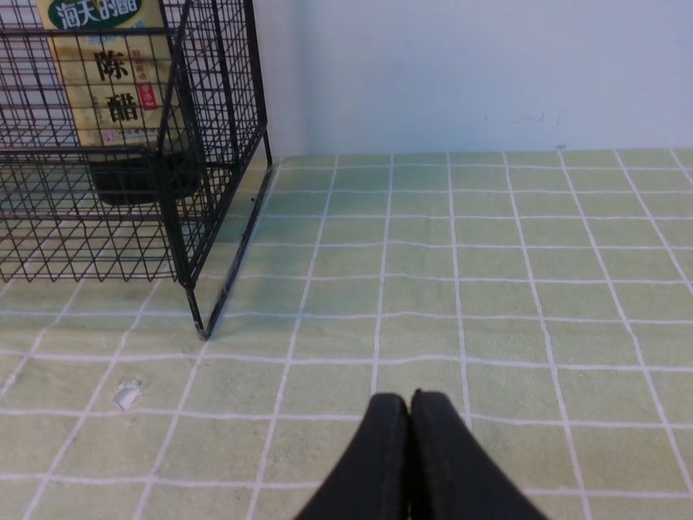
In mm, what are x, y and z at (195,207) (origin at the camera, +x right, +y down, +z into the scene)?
(-98, -34, 432)

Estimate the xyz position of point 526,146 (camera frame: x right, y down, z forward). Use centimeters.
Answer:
(16.3, -10.3, 58.6)

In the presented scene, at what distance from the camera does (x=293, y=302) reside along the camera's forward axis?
0.41m

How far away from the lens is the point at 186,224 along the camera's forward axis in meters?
0.41

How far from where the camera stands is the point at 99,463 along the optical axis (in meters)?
0.31

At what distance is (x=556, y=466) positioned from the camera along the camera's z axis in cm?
30.3

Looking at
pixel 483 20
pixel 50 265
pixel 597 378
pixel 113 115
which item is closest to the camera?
pixel 597 378

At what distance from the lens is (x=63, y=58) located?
0.38 metres

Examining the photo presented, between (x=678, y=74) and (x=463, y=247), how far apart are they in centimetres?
25.9

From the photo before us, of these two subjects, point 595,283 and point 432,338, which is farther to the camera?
point 595,283

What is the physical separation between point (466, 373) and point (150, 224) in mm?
267

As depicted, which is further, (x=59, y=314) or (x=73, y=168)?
(x=73, y=168)

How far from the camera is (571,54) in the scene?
21.10 inches

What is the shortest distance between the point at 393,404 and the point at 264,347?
0.29m

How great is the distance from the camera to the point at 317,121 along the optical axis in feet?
1.90

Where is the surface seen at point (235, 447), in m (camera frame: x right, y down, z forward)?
(-0.053, 0.091, 0.318)

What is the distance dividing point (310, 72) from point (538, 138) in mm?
210

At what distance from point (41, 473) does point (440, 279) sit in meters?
0.25

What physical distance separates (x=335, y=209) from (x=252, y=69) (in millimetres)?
131

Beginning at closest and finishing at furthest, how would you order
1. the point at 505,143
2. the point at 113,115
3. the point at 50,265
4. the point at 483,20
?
the point at 113,115 → the point at 50,265 → the point at 483,20 → the point at 505,143

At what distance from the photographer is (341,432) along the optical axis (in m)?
0.32

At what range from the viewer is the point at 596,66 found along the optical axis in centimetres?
54.1
